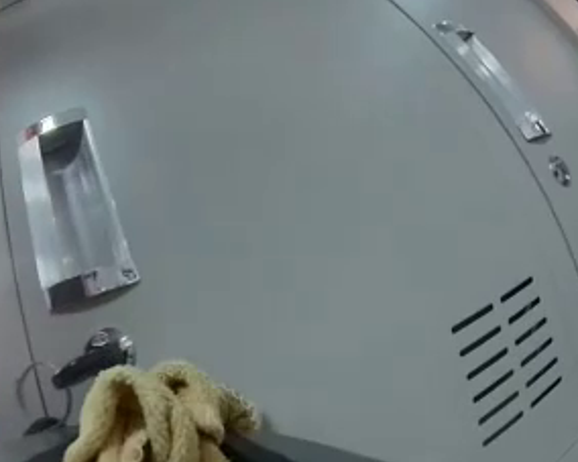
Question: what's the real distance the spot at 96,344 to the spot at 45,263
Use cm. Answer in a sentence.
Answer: The 3D distance between the spot at 96,344 and the spot at 45,263 comes to 4.5 cm.

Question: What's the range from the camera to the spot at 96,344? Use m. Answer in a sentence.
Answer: The depth of the spot at 96,344 is 0.097 m.

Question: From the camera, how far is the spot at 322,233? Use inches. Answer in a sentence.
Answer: The spot at 322,233 has a depth from the camera of 5.5 in.

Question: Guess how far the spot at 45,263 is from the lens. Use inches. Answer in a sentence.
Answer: In this image, the depth of the spot at 45,263 is roughly 4.1 in.

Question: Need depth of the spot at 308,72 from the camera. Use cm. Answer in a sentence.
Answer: The camera is separated from the spot at 308,72 by 17.6 cm.

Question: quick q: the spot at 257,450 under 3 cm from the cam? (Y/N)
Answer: N

